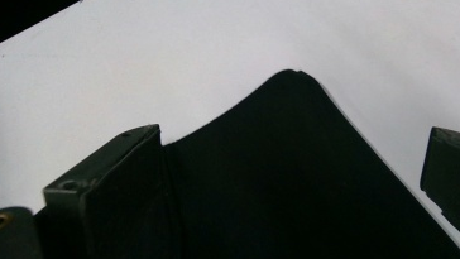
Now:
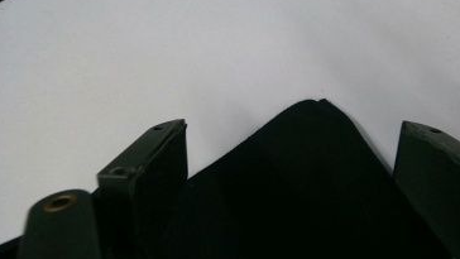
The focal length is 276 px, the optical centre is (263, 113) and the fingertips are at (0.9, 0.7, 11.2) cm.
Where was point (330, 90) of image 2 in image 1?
[305, 66]
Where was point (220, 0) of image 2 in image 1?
[227, 9]
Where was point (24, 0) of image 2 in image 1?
[77, 11]
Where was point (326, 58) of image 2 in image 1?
[303, 45]
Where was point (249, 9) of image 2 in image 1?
[248, 15]
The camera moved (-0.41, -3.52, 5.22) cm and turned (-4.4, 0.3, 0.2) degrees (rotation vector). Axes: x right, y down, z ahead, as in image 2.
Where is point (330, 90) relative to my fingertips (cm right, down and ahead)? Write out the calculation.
Match in image 1: (305, 66)
Lens distortion: small
With the camera's turn undone = (305, 66) rotated by (4.4, -0.3, -0.2) degrees = (304, 44)
Shift in y = 44 - 90 = -46 px
Pixels from centre = 44 - 113 = -69 px
Depth = (focal length * move down - pixels from centre * move ahead) / shift = (276 * (-3.52) - (-69) * 5.22) / (-46) = (-971.52 - (-360.18)) / (-46) = -611.34 / (-46) = 13.3 cm
Right of the camera = (x - centre x) * depth / focal length = (330 - 263) * 13.3 / 276 = 3.2 cm
Down from the camera = (y - centre y) * depth / focal length = (90 - 113) * 13.3 / 276 = -1.1 cm
Offset = (right, down, depth) - fingertips = (3.2, -1.1, 13.3) - (0.9, 0.7, 11.2) = (2.3, -1.8, 2.1) cm
Would closing now pinch that exact spot? no
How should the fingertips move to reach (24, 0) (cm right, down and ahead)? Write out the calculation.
Match in image 1: (77, 11)
Lens distortion: small
With the camera's turn undone = (77, 11) rotated by (4.4, -0.3, -0.2) degrees = (68, -14)
Shift in x = 68 - 24 = 44 px
Pixels from centre = 68 - 263 = -195 px
Depth = (focal length * move right - pixels from centre * move ahead) / shift = (276 * (-0.41) - (-195) * 5.22) / 44 = (-113.16 - (-1017.9)) / 44 = 904.74 / 44 = 20.6 cm
Right of the camera: about -18.0 cm
Down from the camera: about -8.5 cm
Offset = (right, down, depth) - fingertips = (-18.0, -8.5, 20.6) - (0.9, 0.7, 11.2) = (-18.9, -9.2, 9.4) cm
Would closing now pinch that exact spot? no
